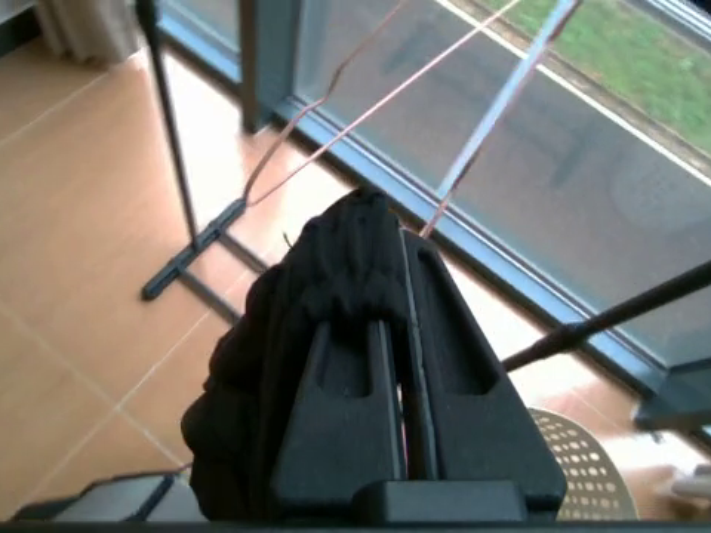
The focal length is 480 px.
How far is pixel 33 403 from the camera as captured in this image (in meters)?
1.16

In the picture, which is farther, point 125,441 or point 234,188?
point 234,188

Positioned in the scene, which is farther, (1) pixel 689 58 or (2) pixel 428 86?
(2) pixel 428 86

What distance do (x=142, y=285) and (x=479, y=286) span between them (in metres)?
0.98

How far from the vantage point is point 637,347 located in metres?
1.43

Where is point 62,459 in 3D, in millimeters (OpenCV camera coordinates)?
(-695, 460, 1126)

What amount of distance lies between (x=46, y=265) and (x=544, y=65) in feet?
4.35

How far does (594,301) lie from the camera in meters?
1.41

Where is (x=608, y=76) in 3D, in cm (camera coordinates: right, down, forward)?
(49.0, -37.0, 93.5)

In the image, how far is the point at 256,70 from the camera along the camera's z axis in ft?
4.34

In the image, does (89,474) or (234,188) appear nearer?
(89,474)

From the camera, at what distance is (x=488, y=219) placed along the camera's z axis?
56.57 inches

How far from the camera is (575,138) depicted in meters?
1.07

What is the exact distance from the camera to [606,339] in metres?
1.42

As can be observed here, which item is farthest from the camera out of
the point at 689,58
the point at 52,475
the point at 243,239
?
the point at 243,239

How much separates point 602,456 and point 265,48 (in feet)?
4.23

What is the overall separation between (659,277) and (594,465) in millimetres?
492

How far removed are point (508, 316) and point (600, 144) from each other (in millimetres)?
599

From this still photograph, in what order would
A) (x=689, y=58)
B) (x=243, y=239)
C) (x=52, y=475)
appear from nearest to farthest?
1. (x=689, y=58)
2. (x=52, y=475)
3. (x=243, y=239)

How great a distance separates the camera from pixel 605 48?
2.956ft

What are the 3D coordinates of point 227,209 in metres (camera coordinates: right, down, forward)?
(-0.377, -0.168, 1.414)

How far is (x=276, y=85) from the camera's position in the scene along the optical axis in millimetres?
1455

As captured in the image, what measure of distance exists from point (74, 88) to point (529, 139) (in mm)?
1384
